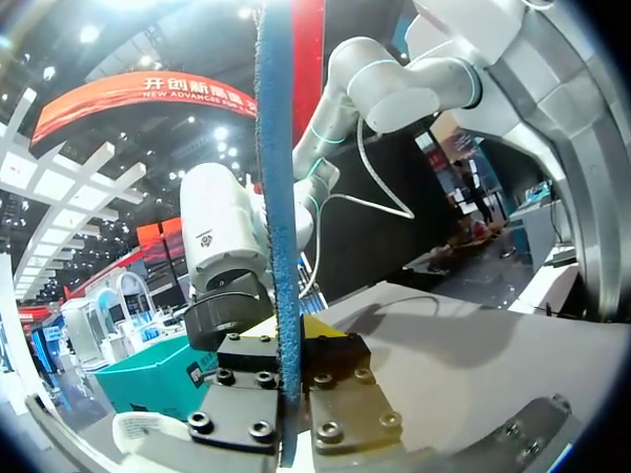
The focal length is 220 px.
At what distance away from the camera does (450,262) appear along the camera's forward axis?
115.39 inches

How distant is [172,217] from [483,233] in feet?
27.064

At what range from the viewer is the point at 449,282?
2284 millimetres

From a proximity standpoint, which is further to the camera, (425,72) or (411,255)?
(411,255)

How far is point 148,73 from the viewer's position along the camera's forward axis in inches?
85.58

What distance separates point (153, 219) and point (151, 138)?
304.0 centimetres

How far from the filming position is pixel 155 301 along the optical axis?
4.747m

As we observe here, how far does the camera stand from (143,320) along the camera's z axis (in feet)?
13.236

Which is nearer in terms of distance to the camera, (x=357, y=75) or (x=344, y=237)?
(x=357, y=75)

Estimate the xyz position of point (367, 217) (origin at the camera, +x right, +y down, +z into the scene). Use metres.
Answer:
(0.567, -0.210, 2.379)

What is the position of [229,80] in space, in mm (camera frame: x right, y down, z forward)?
(-1858, -3482, 3789)

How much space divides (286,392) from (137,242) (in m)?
7.965

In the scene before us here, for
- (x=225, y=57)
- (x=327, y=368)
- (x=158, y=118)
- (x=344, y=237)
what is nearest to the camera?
(x=327, y=368)

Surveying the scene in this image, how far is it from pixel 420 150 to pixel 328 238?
1.604 m

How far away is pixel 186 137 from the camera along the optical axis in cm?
445.5

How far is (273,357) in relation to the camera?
7.3 centimetres

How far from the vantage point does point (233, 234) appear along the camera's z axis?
0.232 m

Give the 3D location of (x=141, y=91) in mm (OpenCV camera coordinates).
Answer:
(-2794, -2366, 2184)

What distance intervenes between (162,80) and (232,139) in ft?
9.585

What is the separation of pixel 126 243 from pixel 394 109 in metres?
8.238

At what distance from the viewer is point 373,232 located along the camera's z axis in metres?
2.381

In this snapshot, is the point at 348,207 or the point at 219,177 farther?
the point at 348,207

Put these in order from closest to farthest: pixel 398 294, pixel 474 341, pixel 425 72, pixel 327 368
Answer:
pixel 327 368, pixel 474 341, pixel 425 72, pixel 398 294
